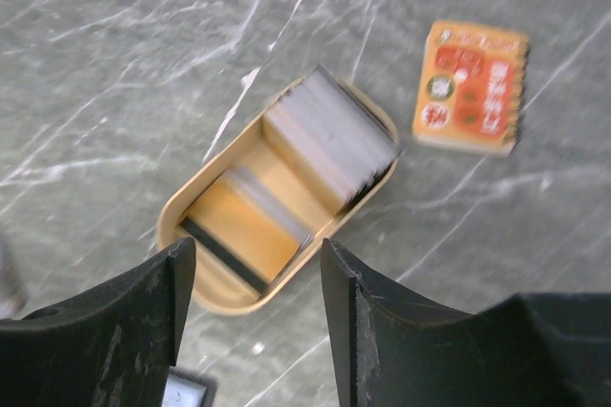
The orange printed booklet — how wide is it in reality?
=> around 8.1 centimetres
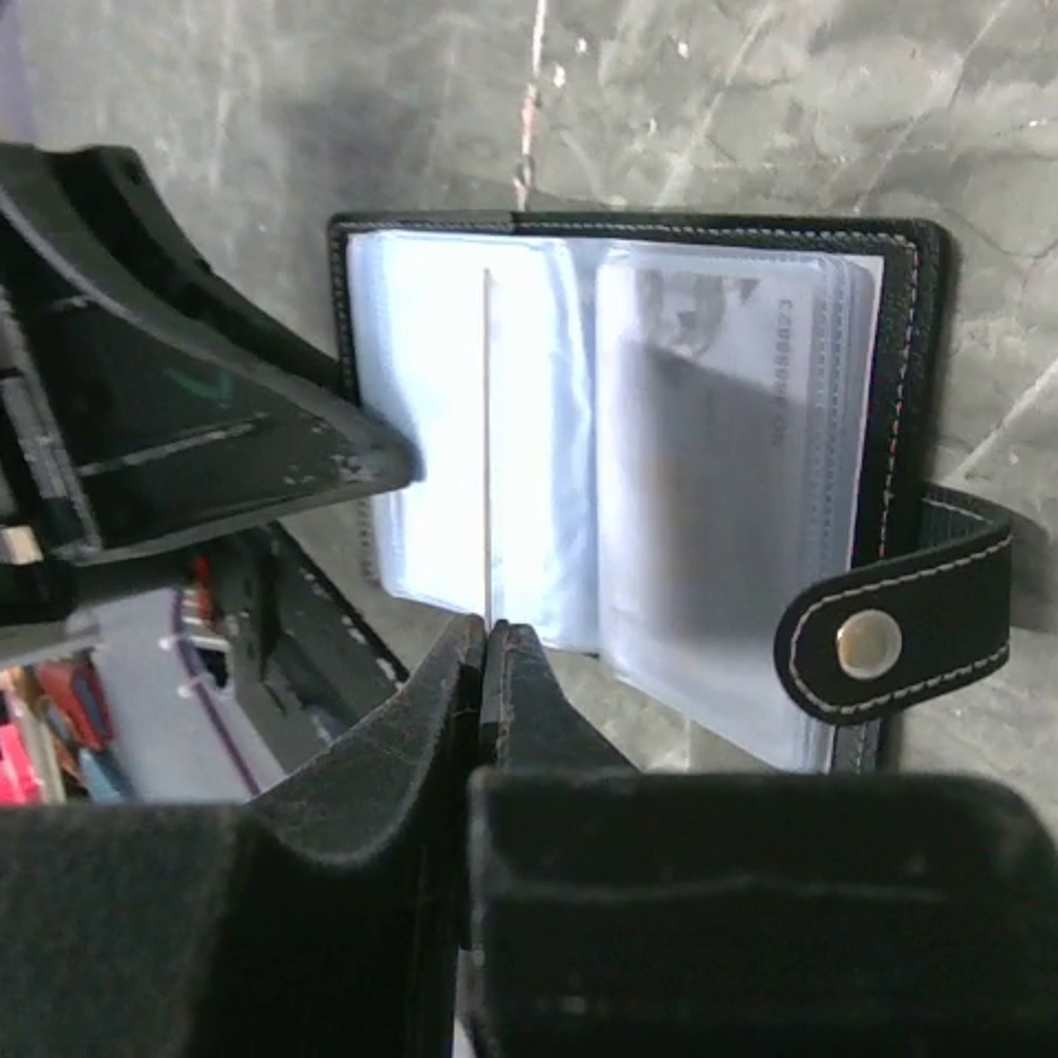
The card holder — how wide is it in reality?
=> around 9.9 centimetres
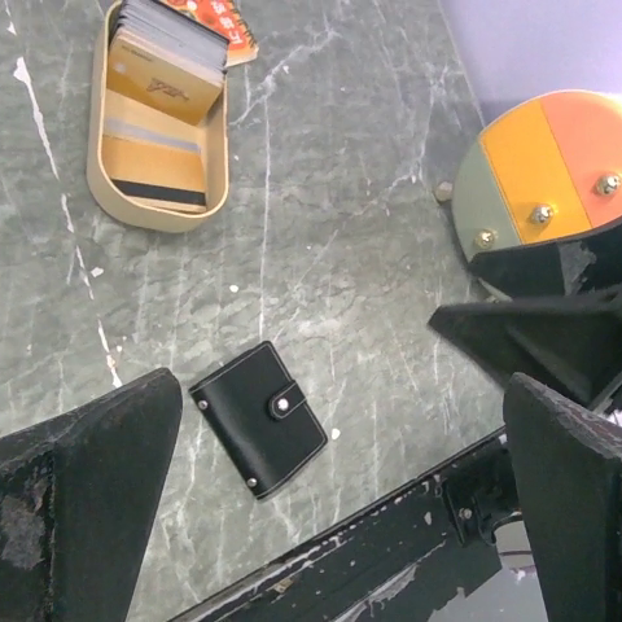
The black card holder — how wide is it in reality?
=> around 7.8 centimetres
